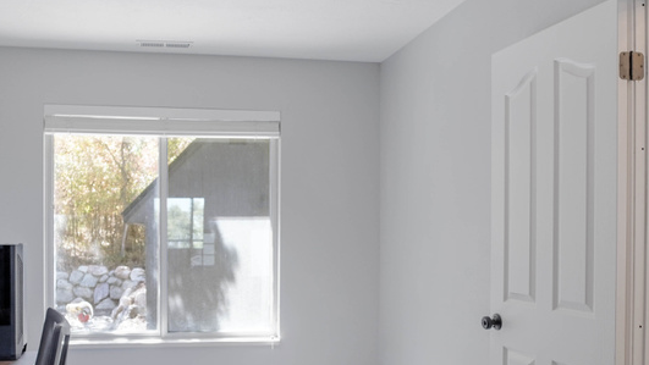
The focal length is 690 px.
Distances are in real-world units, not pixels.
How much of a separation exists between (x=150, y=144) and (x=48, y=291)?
114 cm

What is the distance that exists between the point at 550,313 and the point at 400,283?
1793 millimetres

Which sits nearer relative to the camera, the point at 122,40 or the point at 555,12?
the point at 555,12

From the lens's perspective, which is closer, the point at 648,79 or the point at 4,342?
the point at 648,79

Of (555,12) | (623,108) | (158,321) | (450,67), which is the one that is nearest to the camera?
(623,108)

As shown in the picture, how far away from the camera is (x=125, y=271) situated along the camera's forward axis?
4364 millimetres

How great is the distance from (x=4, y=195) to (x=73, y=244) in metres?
0.52

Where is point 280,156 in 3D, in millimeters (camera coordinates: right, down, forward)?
(-299, -165, 4607)

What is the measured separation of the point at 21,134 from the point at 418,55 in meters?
2.45

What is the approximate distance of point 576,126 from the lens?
2.52 meters

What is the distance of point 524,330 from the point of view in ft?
9.08

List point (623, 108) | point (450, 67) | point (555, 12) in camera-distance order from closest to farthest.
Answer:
point (623, 108) → point (555, 12) → point (450, 67)

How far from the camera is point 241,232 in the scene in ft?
15.1

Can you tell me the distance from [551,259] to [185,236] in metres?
2.55

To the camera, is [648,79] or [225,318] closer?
[648,79]

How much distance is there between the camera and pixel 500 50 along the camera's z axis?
3128mm

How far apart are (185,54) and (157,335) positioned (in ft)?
5.97

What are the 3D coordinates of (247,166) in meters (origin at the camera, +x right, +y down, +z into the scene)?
(-0.52, -0.10, 4.61)

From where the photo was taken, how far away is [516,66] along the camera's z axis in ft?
9.52

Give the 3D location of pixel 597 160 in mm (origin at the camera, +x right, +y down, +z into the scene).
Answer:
(890, -66, 2415)

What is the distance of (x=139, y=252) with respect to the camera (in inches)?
173

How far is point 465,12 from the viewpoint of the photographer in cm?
358

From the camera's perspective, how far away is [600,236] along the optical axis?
7.79 ft
